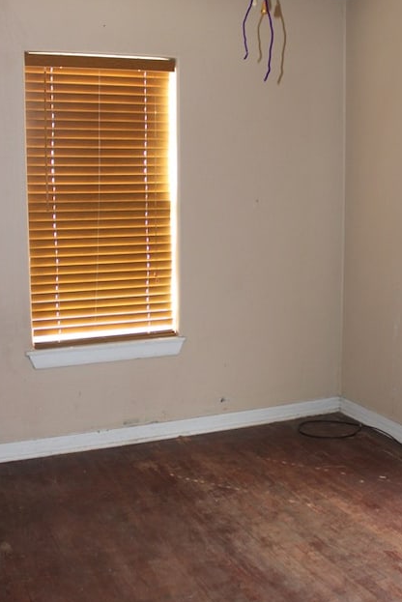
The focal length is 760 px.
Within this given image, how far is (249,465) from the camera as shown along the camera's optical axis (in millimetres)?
3988

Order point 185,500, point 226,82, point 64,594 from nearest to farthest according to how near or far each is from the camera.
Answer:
point 64,594 → point 185,500 → point 226,82

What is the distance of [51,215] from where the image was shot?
4.02m

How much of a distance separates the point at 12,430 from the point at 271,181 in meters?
2.00

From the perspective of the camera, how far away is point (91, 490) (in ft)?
12.2

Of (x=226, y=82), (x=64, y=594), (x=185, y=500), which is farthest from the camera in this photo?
(x=226, y=82)

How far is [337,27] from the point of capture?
447cm

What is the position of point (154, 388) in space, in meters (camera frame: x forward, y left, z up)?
(4.35, 0.26, -0.50)

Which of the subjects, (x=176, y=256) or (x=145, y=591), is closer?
(x=145, y=591)

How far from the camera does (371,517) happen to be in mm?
3399

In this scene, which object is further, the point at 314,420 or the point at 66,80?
the point at 314,420

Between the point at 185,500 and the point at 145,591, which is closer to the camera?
the point at 145,591

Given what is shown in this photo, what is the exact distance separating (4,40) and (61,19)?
12.2 inches

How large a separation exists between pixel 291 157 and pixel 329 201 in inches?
14.8

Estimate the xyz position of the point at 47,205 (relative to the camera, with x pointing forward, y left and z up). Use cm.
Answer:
(400, 80, 50)

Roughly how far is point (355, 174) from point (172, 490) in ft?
6.99

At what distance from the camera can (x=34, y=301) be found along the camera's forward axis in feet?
13.3

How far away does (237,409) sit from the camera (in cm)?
456

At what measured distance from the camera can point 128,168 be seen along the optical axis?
13.6 feet

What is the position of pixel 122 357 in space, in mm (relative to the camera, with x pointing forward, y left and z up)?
(4218, 431, -307)

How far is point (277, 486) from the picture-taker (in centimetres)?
373

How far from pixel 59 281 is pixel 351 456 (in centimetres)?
181

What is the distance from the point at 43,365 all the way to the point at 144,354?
0.55 m
